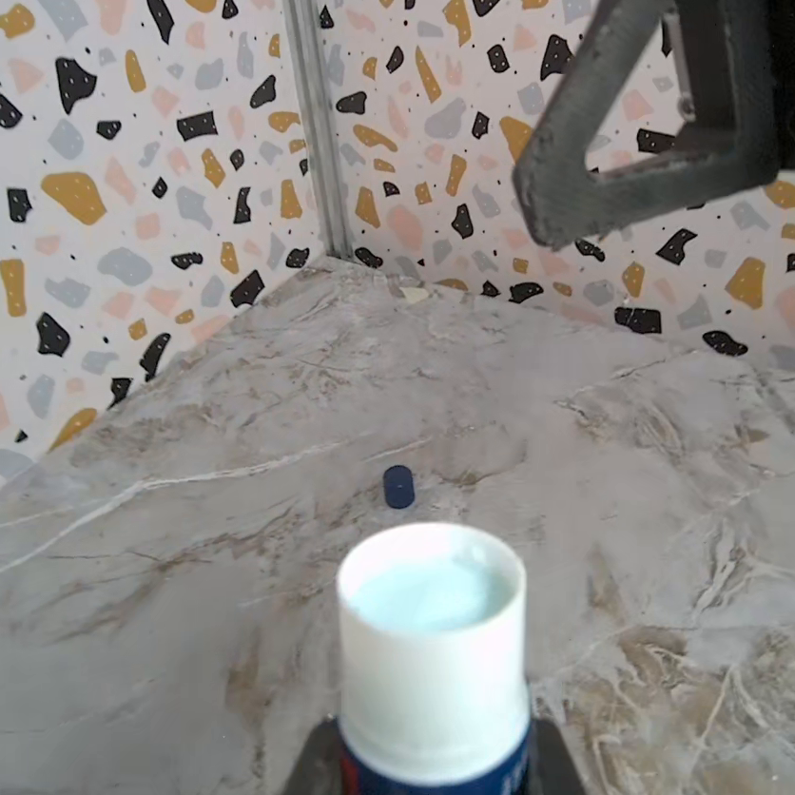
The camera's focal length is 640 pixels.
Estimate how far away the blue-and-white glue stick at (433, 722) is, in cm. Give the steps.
Real span ≈ 2.3 cm
Endpoints: (339, 723), (529, 722)
Span in pixels = √((529 - 339)² + (723 - 722)²) = 190 px
Depth = focal length · real span / span in pixels = 640 · 2.3 / 190 = 7.7 cm
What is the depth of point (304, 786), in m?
0.080
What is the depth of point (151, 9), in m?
0.620
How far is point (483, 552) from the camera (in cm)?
8.3
